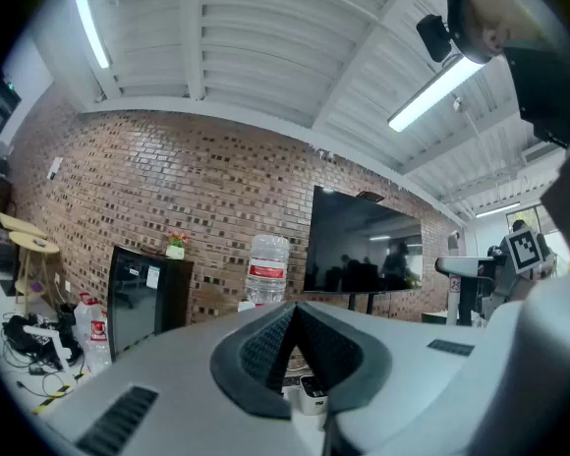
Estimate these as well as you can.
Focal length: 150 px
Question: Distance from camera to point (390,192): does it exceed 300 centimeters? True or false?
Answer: false

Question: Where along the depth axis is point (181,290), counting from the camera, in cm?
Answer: In camera coordinates, point (181,290) has a depth of 92.8 centimeters.

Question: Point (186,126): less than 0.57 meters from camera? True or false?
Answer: false

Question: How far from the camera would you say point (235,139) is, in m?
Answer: The range from the camera to point (235,139) is 1.448 meters.

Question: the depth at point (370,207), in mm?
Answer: Point (370,207) has a depth from the camera of 1187 millimeters.

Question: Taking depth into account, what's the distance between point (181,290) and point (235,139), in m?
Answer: The direct distance between point (181,290) and point (235,139) works out to 1.524 meters.

